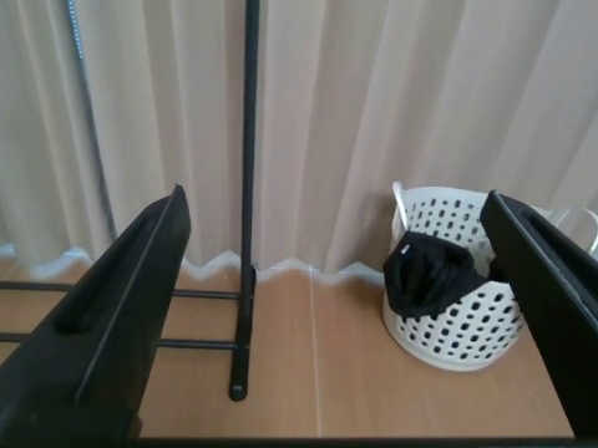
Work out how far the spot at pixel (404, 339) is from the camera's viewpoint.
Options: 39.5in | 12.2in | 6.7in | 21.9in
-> 39.5in
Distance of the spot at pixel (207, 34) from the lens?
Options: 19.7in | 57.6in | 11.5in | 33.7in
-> 33.7in
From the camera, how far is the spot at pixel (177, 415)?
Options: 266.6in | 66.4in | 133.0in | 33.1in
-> 33.1in
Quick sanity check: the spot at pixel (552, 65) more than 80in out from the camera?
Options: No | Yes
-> No
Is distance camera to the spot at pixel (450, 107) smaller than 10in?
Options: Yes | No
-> No
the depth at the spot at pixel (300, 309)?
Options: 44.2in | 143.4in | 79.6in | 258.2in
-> 44.2in
